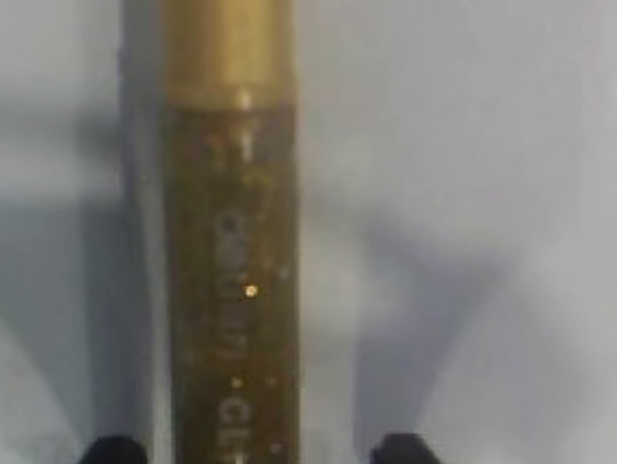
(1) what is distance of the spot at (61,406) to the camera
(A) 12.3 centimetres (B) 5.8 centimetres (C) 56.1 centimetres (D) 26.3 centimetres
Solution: (A)
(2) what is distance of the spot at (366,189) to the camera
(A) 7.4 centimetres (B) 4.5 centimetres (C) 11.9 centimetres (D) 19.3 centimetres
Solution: (C)
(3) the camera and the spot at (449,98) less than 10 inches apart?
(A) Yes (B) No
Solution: (A)
